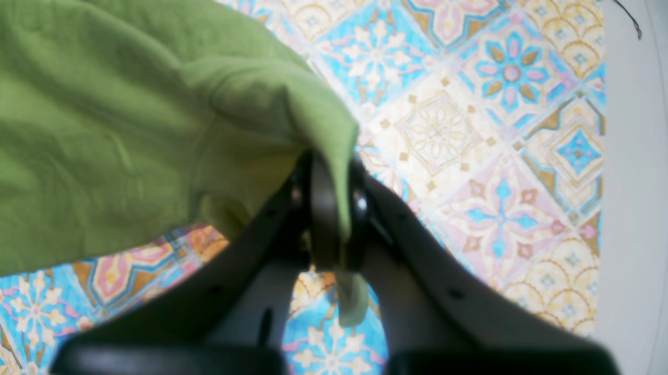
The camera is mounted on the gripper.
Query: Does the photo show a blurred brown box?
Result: no
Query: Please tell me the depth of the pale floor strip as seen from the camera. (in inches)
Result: 9.6 inches
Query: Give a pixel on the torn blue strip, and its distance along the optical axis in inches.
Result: no torn blue strip visible
